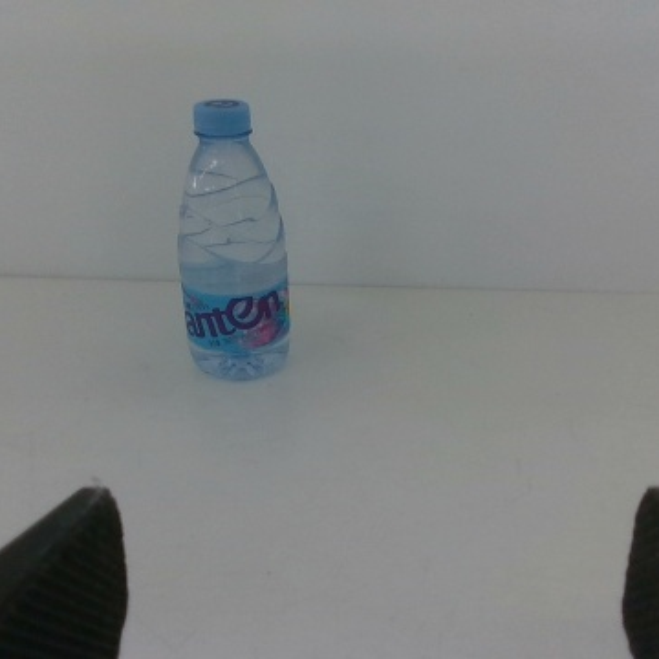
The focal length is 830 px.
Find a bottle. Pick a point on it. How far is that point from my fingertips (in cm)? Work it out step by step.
Where the fingertips would meet: pixel (372, 556), depth ≈ 11.9 cm
Bottle: pixel (233, 262), depth ≈ 48.4 cm
Ahead = object depth - fingertip depth = 48.4 - 11.9 = 36.5 cm
Right of the fingertips ≈ -5.9 cm
Down from the fingertips ≈ -7.4 cm
Total distance = √(ahead² + right² + down²) = √(36.5² + (-5.9)² + (-7.4)²) = 37.7 cm
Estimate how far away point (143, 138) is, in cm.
61.1
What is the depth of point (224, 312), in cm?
49.4
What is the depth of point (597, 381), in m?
0.519
